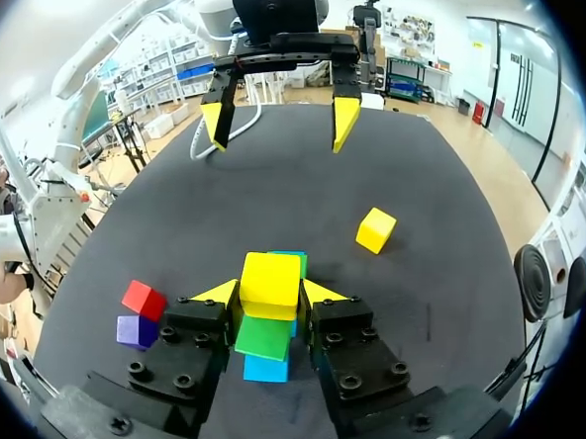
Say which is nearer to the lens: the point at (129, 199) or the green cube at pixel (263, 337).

The green cube at pixel (263, 337).

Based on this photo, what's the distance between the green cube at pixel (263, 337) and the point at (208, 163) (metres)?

0.316 metres.

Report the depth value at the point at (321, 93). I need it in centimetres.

306.8 centimetres.

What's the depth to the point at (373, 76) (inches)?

72.9 inches.

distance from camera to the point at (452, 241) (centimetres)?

21.0 centimetres.

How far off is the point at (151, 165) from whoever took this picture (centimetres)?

36.1 centimetres.

